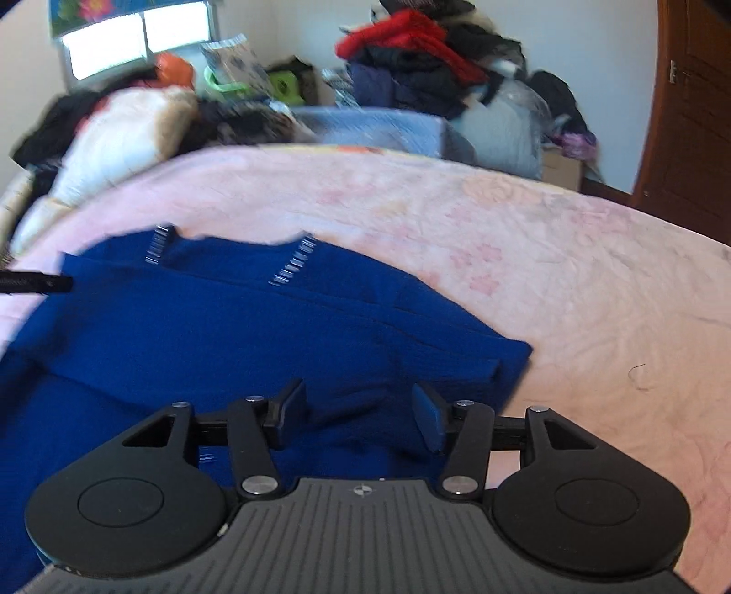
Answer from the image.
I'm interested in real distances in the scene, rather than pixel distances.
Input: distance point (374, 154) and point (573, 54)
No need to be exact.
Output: ~175 cm.
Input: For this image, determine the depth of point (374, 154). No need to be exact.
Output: ~46 cm.
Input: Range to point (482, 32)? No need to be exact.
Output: ~118 cm.
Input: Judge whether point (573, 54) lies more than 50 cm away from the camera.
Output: Yep.
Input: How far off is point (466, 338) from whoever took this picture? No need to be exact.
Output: ~20 cm.
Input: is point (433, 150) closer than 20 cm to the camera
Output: Nope.
